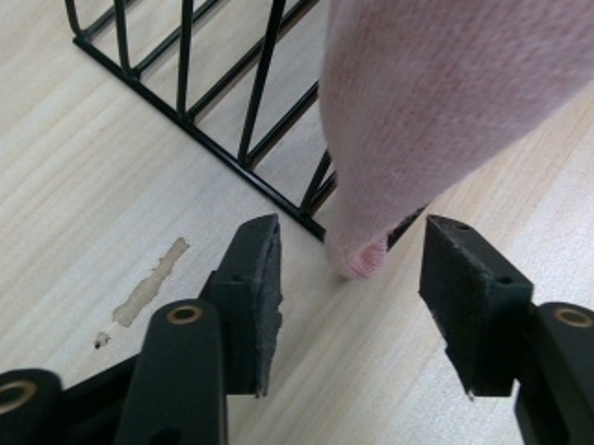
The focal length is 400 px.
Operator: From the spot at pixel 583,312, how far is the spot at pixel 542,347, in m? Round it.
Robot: 0.01 meters.
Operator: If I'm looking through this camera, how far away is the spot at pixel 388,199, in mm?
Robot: 87 millimeters.
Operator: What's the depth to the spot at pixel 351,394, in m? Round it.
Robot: 0.15 meters.
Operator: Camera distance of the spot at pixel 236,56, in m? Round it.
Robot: 0.18 meters.
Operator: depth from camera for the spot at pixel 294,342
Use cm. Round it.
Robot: 15 centimeters.
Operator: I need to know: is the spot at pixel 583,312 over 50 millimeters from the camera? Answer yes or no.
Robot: Yes.
